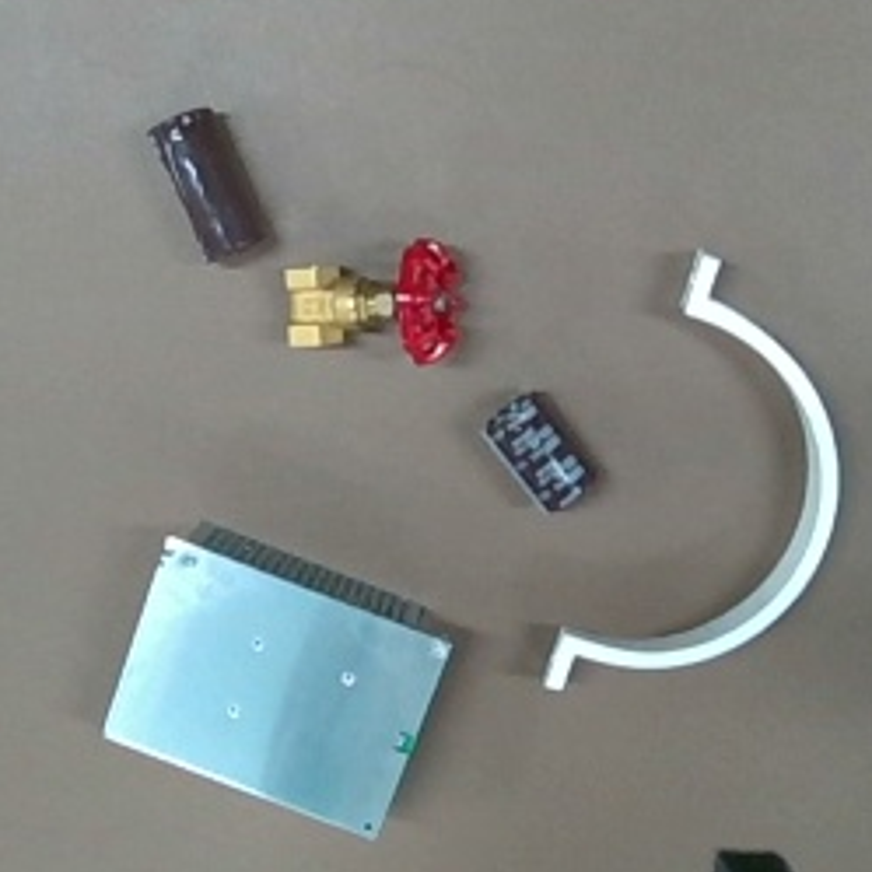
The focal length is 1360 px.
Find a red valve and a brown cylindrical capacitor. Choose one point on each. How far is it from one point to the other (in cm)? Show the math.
Red valve: at (428, 299), depth ≈ 55.0 cm
Brown cylindrical capacitor: at (211, 176), depth ≈ 56.7 cm
Gap in the image plane ≈ 10.4 cm
Depth gap = 56.7 - 55.0 = 1.7 cm
Distance = √(gap in the image plane² + depth gap²) = √(10.4² + 1.7²) = 10.5 cm
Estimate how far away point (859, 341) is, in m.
0.578
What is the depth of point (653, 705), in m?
0.611
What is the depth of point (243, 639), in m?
0.584
